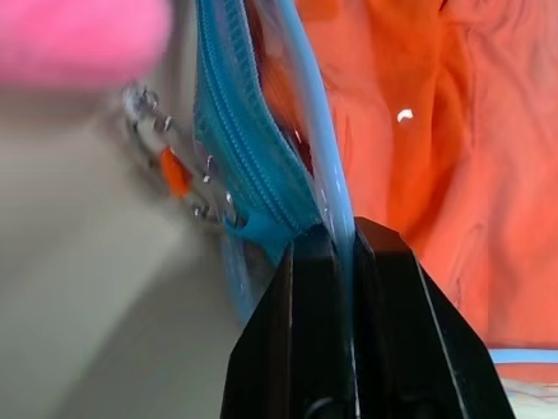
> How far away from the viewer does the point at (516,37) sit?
about 0.150 meters
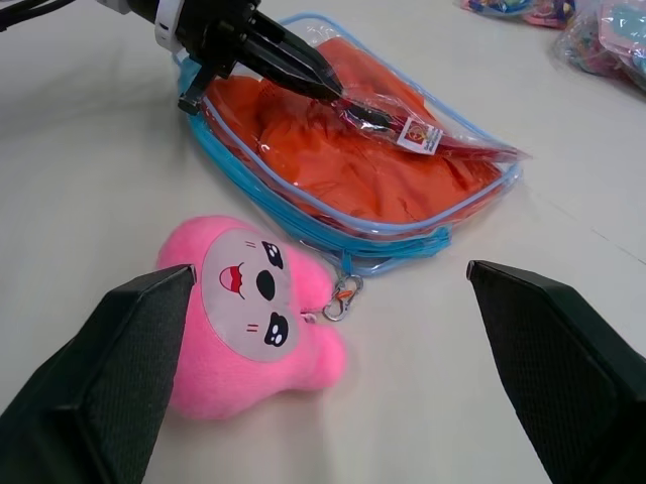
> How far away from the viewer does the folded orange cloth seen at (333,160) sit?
about 0.256 meters
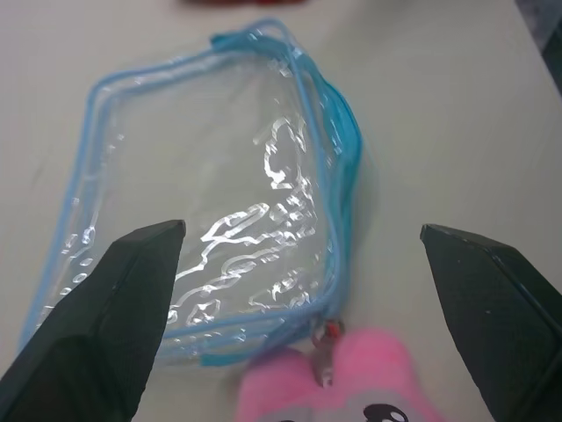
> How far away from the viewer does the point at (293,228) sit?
about 0.203 meters
